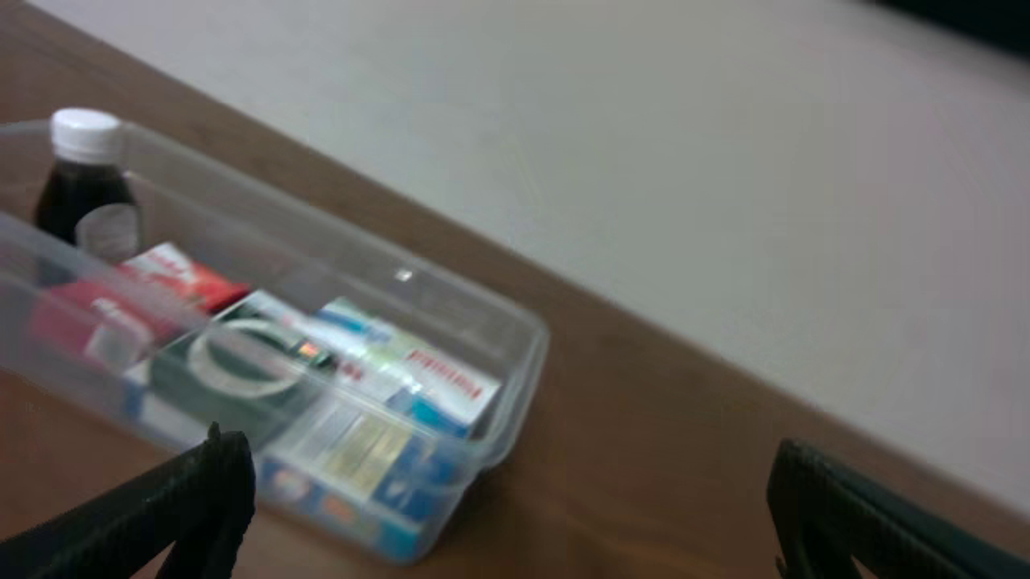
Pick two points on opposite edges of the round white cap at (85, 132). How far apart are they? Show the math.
True size ~ 3.0 cm
Opposite edges: (85, 110), (85, 163)
Apparent size = 163 - 110 = 53 px
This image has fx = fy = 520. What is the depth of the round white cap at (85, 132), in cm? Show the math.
Depth = focal length * true size / apparent size = 520 * 3.0 / 53 = 29.4 cm
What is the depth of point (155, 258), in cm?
32.5
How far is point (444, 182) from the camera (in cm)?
65.4
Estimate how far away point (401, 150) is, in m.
0.66
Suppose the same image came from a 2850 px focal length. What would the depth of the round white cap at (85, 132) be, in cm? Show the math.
Depth = focal length * true size / apparent size = 2850 * 3.0 / 53 = 161.3 cm
